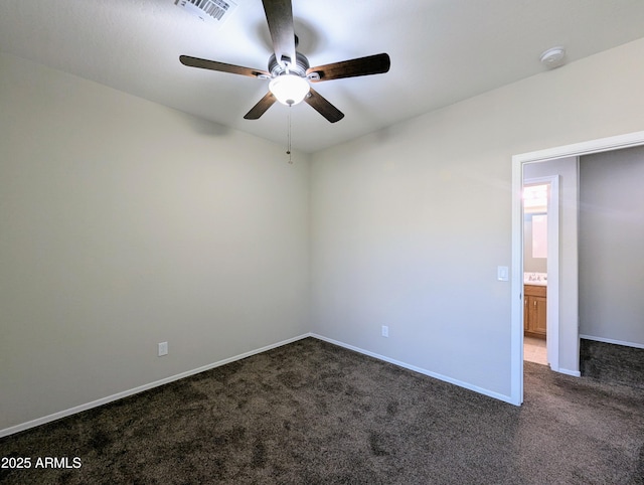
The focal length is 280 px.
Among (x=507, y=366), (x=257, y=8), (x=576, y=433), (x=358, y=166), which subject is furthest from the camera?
(x=358, y=166)

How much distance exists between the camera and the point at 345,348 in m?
3.65

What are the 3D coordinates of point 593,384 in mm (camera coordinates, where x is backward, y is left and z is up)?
(-2668, -2600, -1365)

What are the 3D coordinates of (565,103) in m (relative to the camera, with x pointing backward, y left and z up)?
(-2.12, -1.85, 1.06)

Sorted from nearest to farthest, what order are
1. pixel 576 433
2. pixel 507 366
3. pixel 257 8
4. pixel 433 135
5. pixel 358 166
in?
pixel 257 8 → pixel 576 433 → pixel 507 366 → pixel 433 135 → pixel 358 166

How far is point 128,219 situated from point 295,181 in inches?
83.2

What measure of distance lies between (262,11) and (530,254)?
17.7 feet

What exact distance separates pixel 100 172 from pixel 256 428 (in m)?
2.44

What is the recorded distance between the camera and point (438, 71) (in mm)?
2193

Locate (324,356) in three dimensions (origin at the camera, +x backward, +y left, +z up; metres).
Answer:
(-3.38, -0.03, -1.39)

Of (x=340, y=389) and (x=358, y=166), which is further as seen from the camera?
(x=358, y=166)

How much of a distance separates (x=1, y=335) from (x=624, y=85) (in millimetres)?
4662

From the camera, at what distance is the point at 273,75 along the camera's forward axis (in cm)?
176

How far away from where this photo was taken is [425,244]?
2.93 m

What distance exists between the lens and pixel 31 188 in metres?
2.08

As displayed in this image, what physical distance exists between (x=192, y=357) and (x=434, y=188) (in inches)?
122

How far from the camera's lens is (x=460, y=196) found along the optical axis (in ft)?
8.82

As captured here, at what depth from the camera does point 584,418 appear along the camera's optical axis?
216 cm

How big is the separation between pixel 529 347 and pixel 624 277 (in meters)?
1.66

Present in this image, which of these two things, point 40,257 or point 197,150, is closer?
point 40,257

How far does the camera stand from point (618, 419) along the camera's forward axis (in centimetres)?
214

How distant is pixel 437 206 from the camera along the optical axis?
2.85m

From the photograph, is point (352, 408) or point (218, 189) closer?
point (352, 408)
